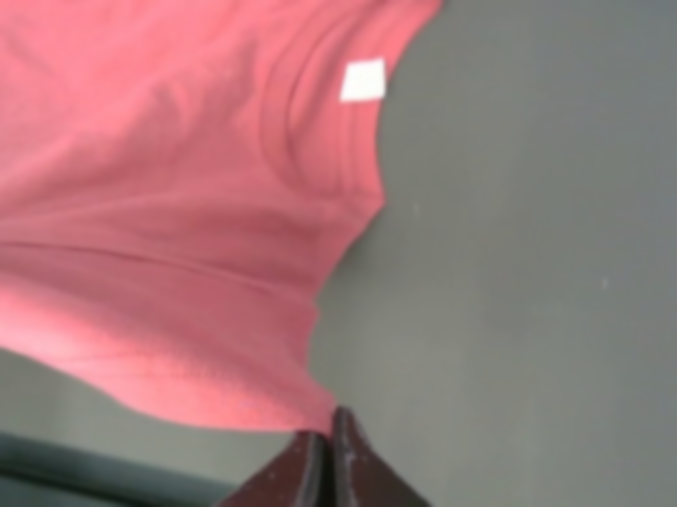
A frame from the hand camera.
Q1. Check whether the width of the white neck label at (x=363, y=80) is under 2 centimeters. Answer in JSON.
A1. {"value": false}

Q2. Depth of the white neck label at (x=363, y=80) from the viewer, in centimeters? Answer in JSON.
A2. {"value_cm": 36.4}

